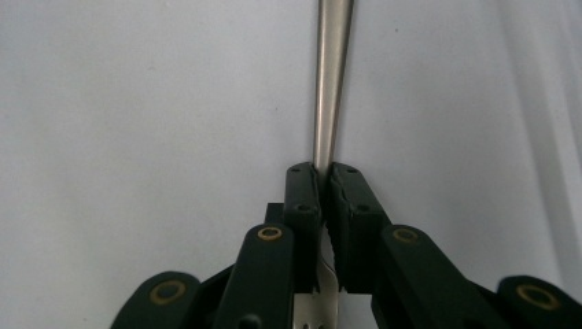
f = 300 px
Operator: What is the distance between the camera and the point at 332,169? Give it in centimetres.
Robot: 9.2 cm.
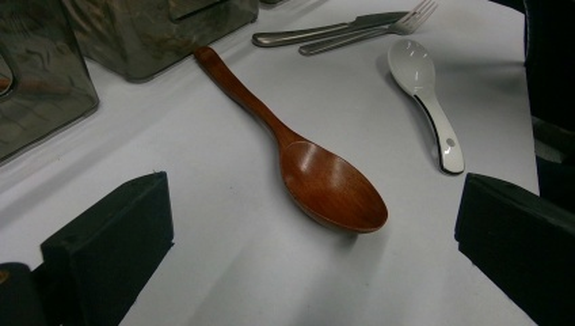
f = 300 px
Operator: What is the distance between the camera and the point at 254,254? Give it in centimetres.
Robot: 13.5 cm.
